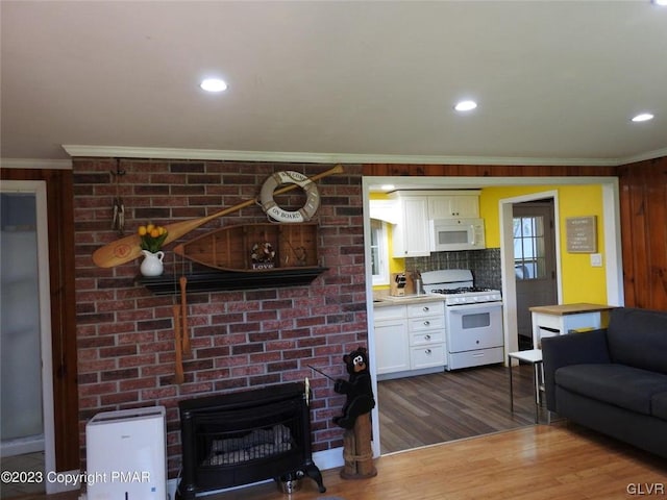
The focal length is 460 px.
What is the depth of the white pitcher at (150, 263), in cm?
274.2
